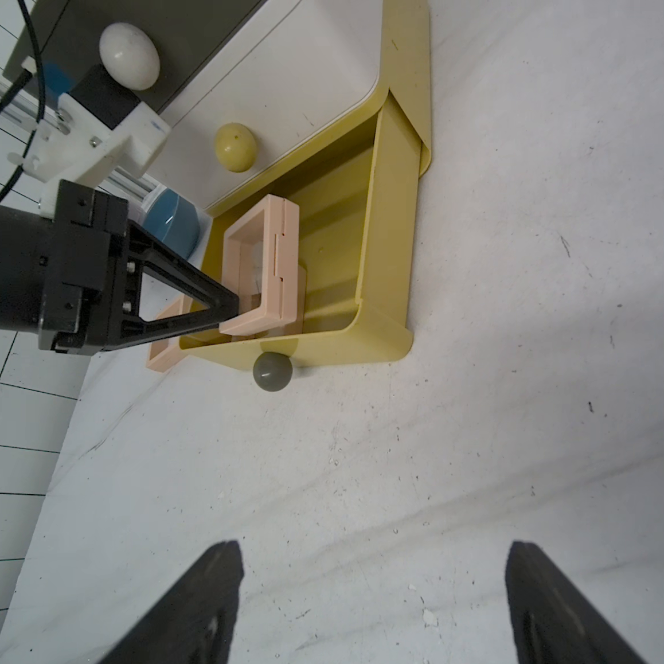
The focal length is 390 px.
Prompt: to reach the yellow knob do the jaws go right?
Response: No

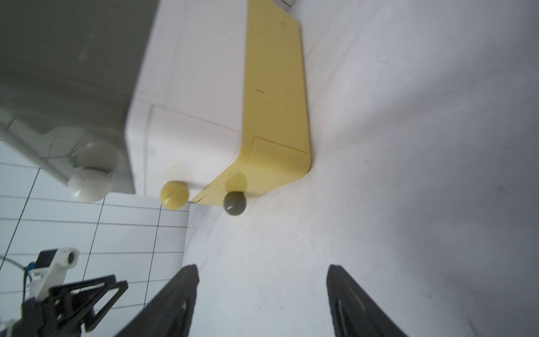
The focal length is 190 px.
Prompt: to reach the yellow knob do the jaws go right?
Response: No

